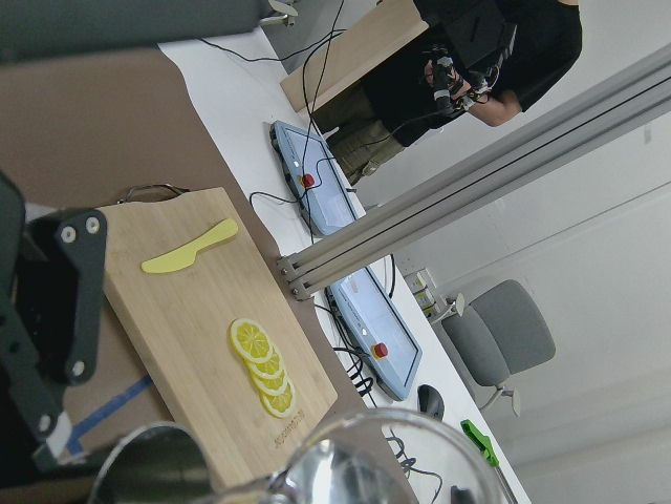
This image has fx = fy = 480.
Depth of the spot at pixel (x=428, y=183) from the viewer?
A. 49.6 inches B. 23.7 inches C. 11.3 inches
Answer: B
Which sits in front relative to the camera, the spot at pixel (x=208, y=119) or the spot at pixel (x=562, y=238)?
A. the spot at pixel (x=208, y=119) B. the spot at pixel (x=562, y=238)
Answer: A
Estimate the real-world distance between the spot at pixel (x=650, y=324) and the spot at pixel (x=22, y=428).
A. 109.2 inches B. 53.9 inches C. 76.7 inches
Answer: A
Depth order question: does the spot at pixel (x=454, y=32) come after the spot at pixel (x=650, y=324) going away from the camera?
A. Yes B. No
Answer: B
what depth is the spot at pixel (x=22, y=428) at
A. 11.6 inches B. 2.6 inches C. 1.2 inches D. 5.5 inches
Answer: D
Can you tell how far the spot at pixel (x=547, y=240) is from the camera?
A. 46.8 inches B. 95.4 inches
Answer: B
Distance of the spot at pixel (x=562, y=238) relative to the spot at pixel (x=428, y=183)?
A. 81.0 inches B. 37.3 inches C. 119.3 inches D. 54.9 inches
Answer: A
